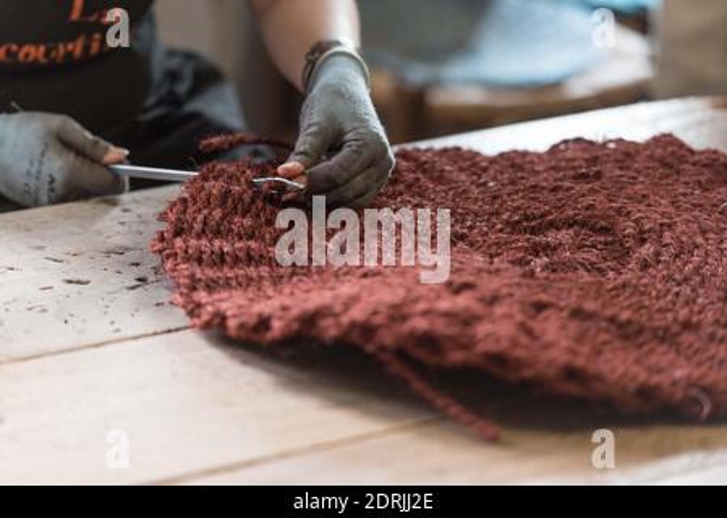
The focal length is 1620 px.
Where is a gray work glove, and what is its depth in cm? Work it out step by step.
Location: (340, 136)
Opposite edges: (335, 55), (344, 204)
Apparent size = √((344 − 335)² + (204 − 55)²) = 149 px
Physical size ≈ 13.0 cm
Distance = focal length × physical size ÷ apparent size = 1620 × 13.0 ÷ 149 = 141.3 cm
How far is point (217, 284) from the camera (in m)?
1.247
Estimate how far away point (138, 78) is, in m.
1.693
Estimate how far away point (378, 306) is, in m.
1.142
